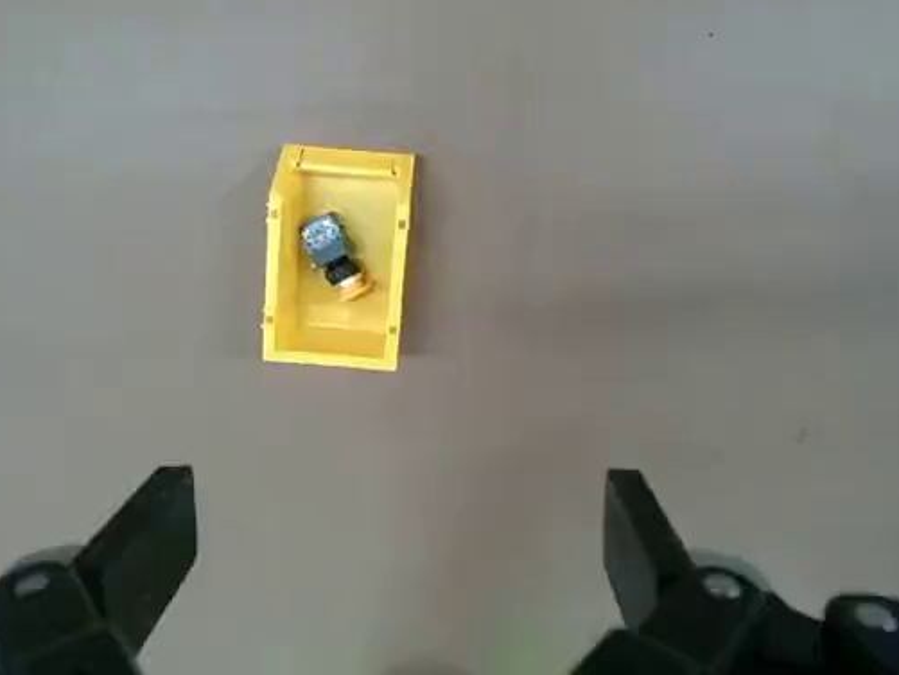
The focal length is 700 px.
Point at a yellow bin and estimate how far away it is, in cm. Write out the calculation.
Pixel: (313, 325)
Endpoints: (327, 365), (344, 149)
Apparent size = √((344 - 327)² + (365 - 149)²) = 217 px
Real size ≈ 18.4 cm
Distance = focal length · real size / apparent size = 700 · 18.4 / 217 = 59.4 cm
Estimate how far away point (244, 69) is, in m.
0.619
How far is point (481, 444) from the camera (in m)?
0.678
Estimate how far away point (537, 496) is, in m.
0.687
